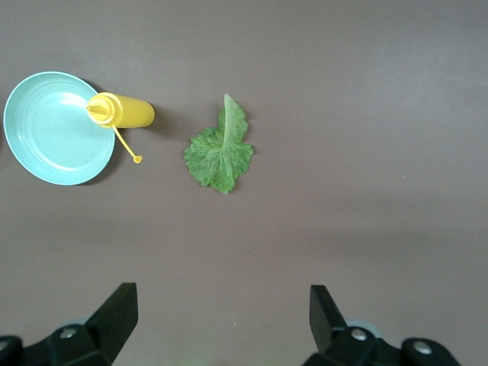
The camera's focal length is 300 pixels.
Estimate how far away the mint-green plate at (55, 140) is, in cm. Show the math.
Physical size ≈ 19.9 cm
Edges: (34, 75), (80, 183)
Size in the image = √((80 − 34)² + (183 − 75)²) = 117 px
Depth = focal length × physical size ÷ size in the image = 300 × 19.9 ÷ 117 = 51.0 cm
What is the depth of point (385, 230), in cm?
56.9
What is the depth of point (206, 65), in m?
0.52
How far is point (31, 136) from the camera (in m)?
0.54
